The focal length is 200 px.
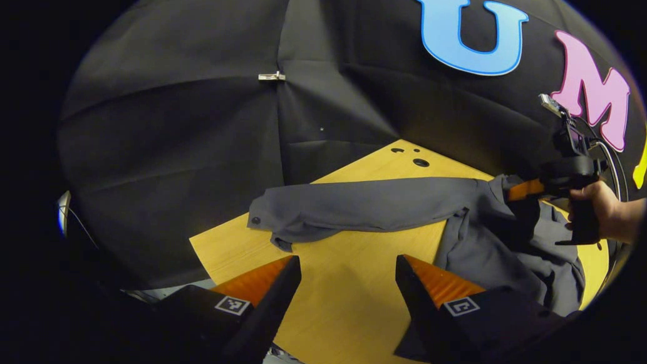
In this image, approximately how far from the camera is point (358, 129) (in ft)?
2.46

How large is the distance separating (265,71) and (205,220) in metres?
0.65

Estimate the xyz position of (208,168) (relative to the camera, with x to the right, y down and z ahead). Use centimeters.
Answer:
(-40.1, -4.4, 61.3)

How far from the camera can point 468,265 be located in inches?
9.69

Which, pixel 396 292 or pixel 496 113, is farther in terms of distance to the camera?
pixel 496 113

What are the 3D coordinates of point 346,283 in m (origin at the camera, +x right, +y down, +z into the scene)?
(0.027, 0.163, 0.249)

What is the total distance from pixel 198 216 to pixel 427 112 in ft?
3.00

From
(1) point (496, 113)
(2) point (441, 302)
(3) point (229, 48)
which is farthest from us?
(3) point (229, 48)

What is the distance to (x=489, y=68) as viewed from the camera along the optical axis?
0.979ft

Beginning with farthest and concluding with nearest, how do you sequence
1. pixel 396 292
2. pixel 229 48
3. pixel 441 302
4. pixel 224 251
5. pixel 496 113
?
pixel 229 48 → pixel 496 113 → pixel 224 251 → pixel 396 292 → pixel 441 302

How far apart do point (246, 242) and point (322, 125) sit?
600mm

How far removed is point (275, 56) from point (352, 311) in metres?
0.80

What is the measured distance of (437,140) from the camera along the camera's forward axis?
601 mm

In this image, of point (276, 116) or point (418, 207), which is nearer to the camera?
point (418, 207)

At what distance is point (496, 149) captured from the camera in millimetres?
438

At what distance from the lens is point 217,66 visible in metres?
0.47

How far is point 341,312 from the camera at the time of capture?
20.7cm

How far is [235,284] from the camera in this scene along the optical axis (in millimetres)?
104

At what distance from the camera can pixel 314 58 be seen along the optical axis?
600mm

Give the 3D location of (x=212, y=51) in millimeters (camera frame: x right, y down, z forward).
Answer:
(-371, -447, 426)

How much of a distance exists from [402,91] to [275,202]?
0.55m

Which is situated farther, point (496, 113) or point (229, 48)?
point (229, 48)

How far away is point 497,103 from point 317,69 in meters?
0.62
